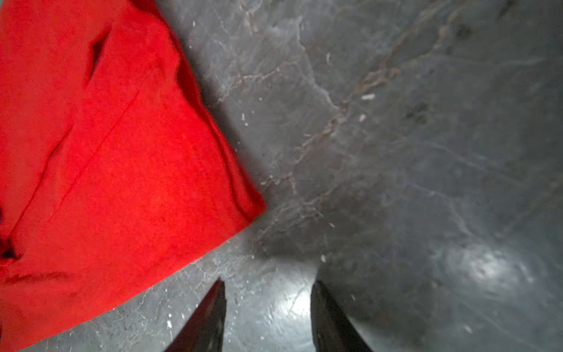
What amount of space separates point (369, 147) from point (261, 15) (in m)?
0.073

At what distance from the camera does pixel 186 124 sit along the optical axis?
110mm

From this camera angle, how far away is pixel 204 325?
2.57 inches

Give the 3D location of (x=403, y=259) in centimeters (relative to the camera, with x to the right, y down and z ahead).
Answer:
(4.8, 3.1, 8.2)

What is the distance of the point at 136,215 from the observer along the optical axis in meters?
0.139

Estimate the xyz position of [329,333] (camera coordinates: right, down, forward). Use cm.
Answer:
(1.6, 5.0, 6.9)

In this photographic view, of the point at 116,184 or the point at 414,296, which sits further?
the point at 116,184

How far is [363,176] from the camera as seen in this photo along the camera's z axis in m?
0.083

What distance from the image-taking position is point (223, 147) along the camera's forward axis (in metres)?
0.105

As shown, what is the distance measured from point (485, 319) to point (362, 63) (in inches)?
3.82

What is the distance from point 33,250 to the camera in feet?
0.677

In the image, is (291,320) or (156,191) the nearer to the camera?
(291,320)

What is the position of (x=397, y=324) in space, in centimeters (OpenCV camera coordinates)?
(4.8, 5.8, 8.6)

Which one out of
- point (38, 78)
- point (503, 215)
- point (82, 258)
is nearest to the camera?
point (503, 215)

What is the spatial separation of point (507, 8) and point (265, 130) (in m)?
0.086

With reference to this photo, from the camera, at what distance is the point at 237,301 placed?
0.117 meters

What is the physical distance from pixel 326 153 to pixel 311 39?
0.045 meters

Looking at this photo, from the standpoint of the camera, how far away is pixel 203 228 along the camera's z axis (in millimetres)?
117

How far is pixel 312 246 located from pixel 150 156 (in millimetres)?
110

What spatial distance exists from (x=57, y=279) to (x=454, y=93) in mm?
346

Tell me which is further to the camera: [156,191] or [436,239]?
[156,191]

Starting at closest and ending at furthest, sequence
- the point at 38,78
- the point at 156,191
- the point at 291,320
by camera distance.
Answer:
the point at 291,320
the point at 156,191
the point at 38,78

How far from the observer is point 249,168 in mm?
102
